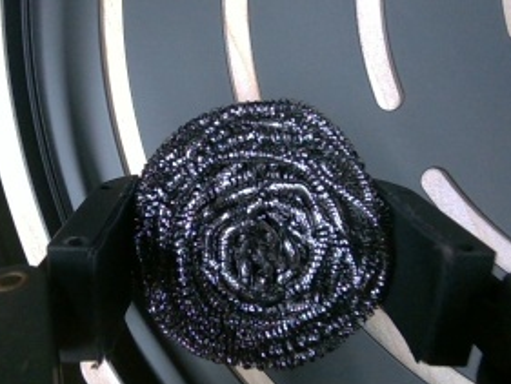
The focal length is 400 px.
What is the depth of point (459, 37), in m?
0.116
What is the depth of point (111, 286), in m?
0.072
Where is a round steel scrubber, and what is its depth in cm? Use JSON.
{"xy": [262, 246], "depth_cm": 6.6}
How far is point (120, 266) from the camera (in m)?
0.076
